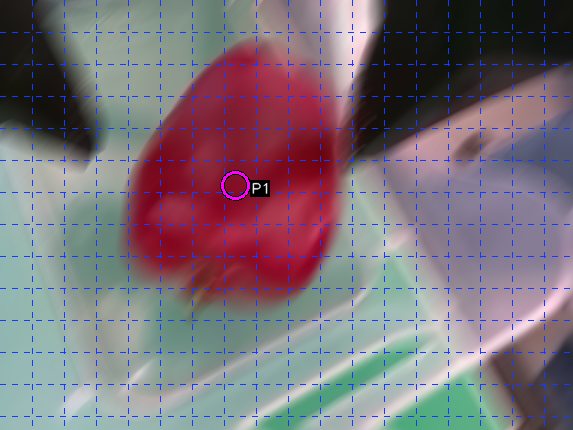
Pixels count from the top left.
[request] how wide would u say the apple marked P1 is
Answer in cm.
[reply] Around 5.6 centimetres
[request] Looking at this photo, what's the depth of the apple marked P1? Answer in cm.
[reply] Around 9.6 centimetres
